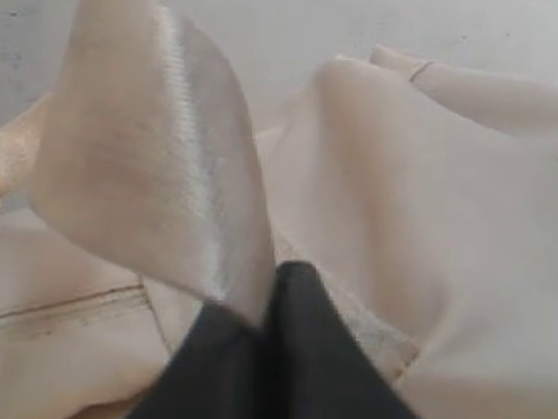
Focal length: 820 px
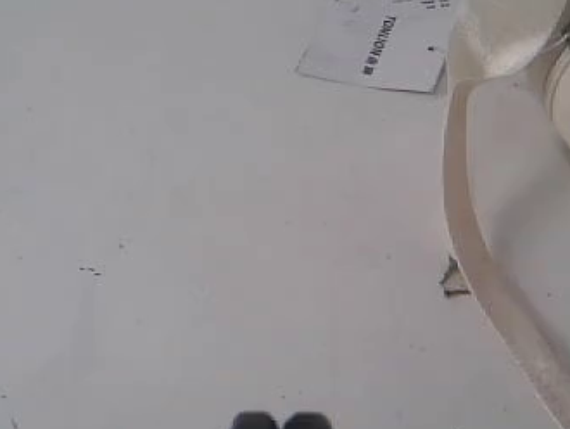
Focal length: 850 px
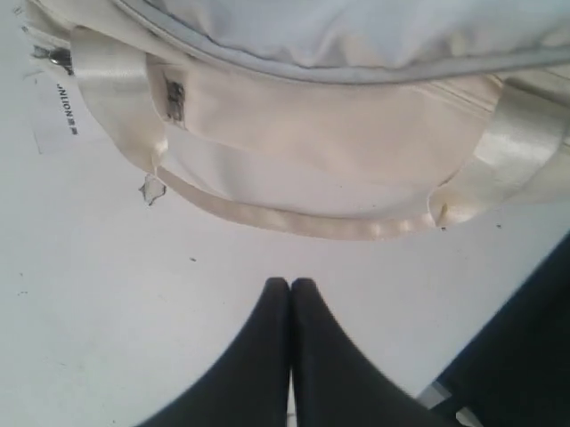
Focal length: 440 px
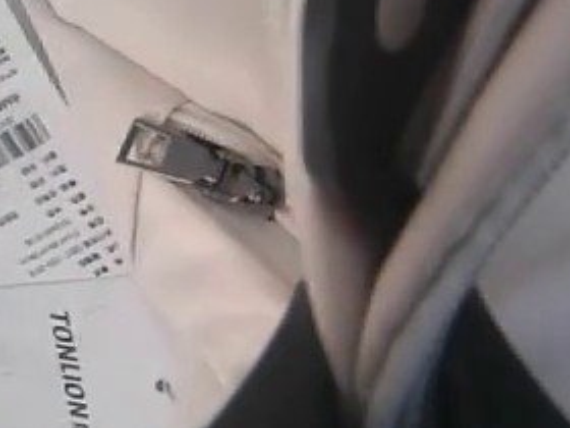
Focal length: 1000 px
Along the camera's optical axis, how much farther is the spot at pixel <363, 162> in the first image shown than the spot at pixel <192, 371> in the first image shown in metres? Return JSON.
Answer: {"result_m": 0.252}
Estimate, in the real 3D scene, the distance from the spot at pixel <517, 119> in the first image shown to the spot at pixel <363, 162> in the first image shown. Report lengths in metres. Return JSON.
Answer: {"result_m": 0.081}
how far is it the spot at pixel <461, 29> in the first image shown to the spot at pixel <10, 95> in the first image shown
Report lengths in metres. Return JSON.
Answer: {"result_m": 0.228}
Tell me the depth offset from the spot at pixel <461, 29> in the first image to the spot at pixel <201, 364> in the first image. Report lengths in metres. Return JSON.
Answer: {"result_m": -0.333}
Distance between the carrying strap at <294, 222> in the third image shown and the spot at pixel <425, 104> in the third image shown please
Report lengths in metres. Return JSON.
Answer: {"result_m": 0.144}
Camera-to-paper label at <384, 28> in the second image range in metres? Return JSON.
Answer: {"result_m": 0.423}
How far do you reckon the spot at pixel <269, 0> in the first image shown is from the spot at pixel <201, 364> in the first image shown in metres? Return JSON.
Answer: {"result_m": 0.331}
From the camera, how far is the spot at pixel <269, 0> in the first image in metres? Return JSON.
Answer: {"result_m": 0.399}
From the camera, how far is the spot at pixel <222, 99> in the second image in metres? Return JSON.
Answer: {"result_m": 0.383}
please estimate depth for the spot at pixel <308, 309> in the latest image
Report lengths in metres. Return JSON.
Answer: {"result_m": 0.108}
